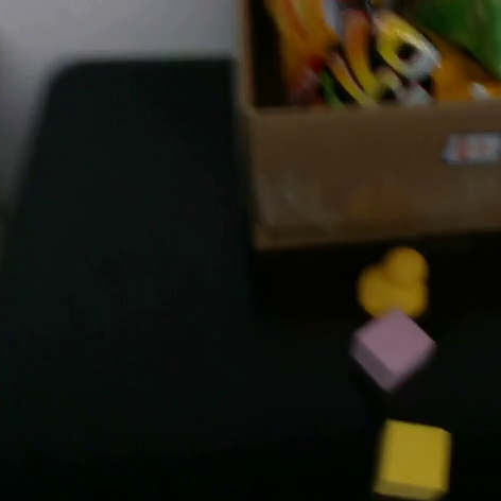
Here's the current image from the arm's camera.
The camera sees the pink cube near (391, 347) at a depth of 17 in.
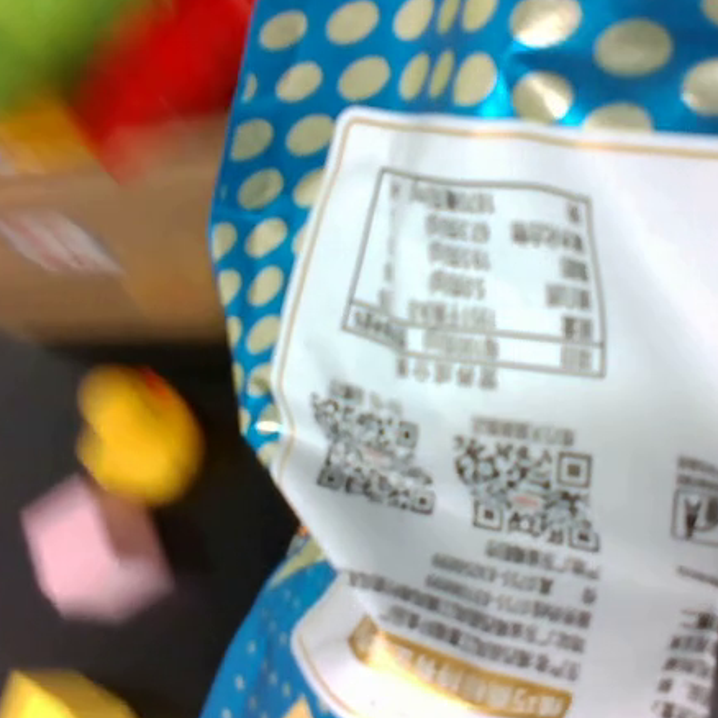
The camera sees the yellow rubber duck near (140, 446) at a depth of 17 in.
